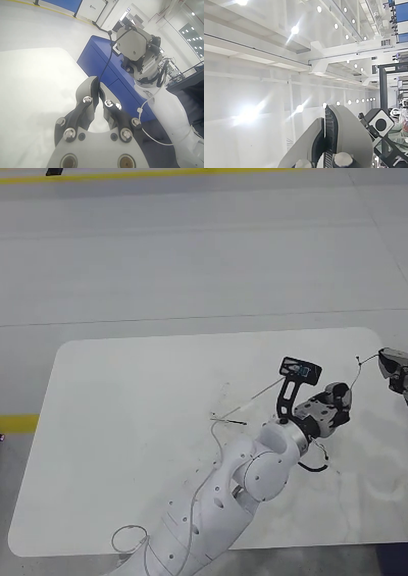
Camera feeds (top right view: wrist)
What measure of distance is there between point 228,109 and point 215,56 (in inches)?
39.07

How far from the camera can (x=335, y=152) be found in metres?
0.100

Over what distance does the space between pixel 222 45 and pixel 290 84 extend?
79.23 inches

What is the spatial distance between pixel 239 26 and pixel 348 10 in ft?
12.954

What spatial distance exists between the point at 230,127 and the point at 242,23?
1980 mm

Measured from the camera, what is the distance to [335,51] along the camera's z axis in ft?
15.910

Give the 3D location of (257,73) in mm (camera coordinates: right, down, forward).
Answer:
(-1028, -229, 4061)

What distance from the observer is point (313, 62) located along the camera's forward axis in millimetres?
5127

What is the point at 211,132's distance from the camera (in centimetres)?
314.8

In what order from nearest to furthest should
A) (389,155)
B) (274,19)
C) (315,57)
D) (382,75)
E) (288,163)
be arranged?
(288,163) → (389,155) → (382,75) → (274,19) → (315,57)

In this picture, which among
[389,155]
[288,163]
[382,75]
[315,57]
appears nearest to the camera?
[288,163]

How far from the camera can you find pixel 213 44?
297.3 centimetres

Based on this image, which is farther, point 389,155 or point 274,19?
point 274,19

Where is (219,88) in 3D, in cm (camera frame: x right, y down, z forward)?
(-157.5, 8.8, 339.1)

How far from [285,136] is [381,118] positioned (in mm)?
4412

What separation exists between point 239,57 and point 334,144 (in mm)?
3802

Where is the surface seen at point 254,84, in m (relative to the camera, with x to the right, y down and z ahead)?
(-1.086, 0.019, 3.959)

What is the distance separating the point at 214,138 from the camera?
10.361ft

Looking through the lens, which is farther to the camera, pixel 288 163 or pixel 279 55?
pixel 279 55

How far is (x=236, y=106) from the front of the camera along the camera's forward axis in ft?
11.766

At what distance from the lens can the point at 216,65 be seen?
11.150 ft

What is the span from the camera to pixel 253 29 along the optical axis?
149.82 inches

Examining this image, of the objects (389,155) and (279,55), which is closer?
(389,155)
